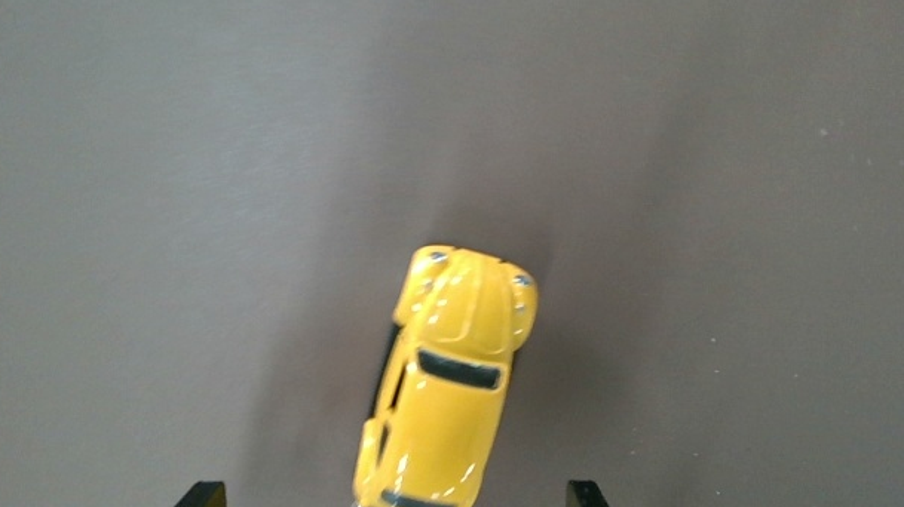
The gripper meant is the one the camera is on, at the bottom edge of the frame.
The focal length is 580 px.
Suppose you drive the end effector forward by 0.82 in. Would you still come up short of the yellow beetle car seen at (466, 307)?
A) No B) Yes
B
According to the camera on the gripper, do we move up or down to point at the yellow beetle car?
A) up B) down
A
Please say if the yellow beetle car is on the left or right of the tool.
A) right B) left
A
